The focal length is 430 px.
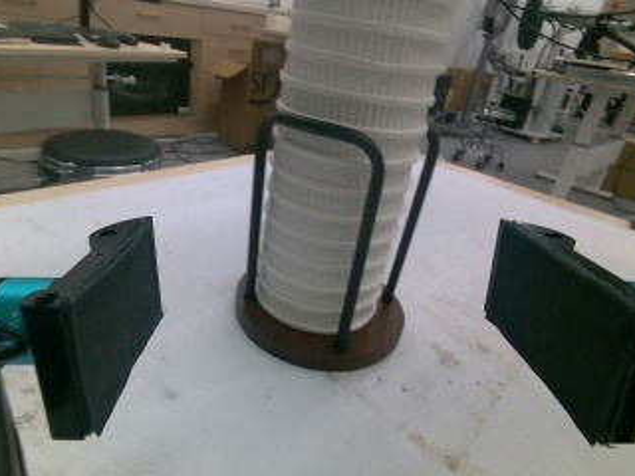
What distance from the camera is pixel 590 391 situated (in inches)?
2.98

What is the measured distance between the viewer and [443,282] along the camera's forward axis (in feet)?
1.143

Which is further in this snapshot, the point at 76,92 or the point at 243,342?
the point at 76,92

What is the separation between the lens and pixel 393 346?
0.840 feet

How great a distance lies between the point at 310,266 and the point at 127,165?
102.5 centimetres

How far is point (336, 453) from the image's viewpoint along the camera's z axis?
0.634ft

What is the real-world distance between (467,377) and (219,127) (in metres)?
2.768

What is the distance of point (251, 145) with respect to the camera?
272.0 centimetres

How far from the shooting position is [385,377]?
0.791ft

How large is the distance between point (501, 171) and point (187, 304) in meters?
3.378

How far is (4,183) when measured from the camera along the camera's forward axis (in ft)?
5.769

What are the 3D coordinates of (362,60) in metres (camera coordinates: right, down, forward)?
(0.018, -0.075, 0.182)

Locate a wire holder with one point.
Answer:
(324, 332)

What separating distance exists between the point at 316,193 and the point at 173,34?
270.7 centimetres

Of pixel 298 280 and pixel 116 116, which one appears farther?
pixel 116 116

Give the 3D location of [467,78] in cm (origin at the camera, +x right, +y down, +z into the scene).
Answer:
(147.8, -159.0, 439.4)

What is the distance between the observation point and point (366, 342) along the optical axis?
0.816 feet

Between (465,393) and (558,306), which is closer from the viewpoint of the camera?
(558,306)
